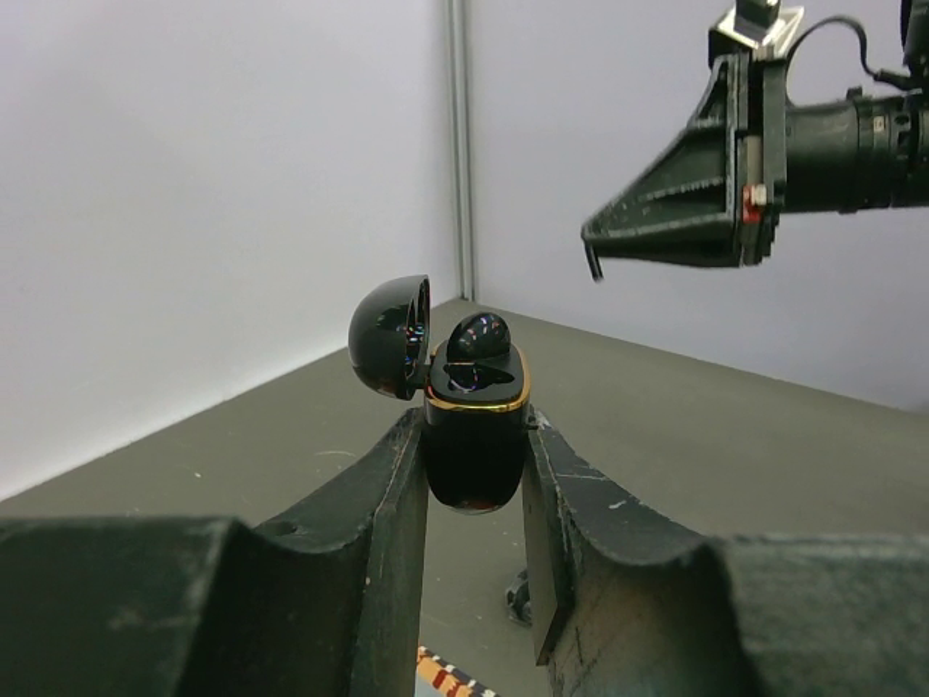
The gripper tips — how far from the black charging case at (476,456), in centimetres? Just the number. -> 3.4
